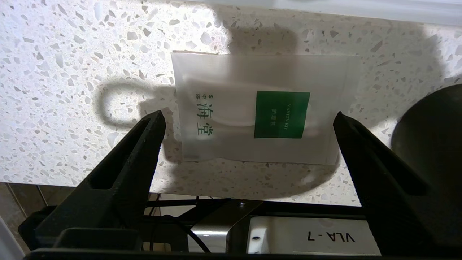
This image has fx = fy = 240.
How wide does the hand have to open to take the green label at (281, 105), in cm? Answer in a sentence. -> The green label at (281, 105) has a width of 2.9 cm.
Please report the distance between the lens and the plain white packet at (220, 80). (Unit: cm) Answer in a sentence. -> From the viewpoint of this photo, the plain white packet at (220, 80) is 12.5 cm away.
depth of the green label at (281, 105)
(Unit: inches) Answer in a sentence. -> From the lens, the green label at (281, 105) is about 5.2 in away.
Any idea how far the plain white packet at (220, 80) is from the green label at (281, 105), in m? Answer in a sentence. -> The vector from the plain white packet at (220, 80) to the green label at (281, 105) has a length of 0.037 m.
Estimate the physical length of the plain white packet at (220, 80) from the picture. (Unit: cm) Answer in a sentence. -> End to end, the plain white packet at (220, 80) spans about 9.7 cm.
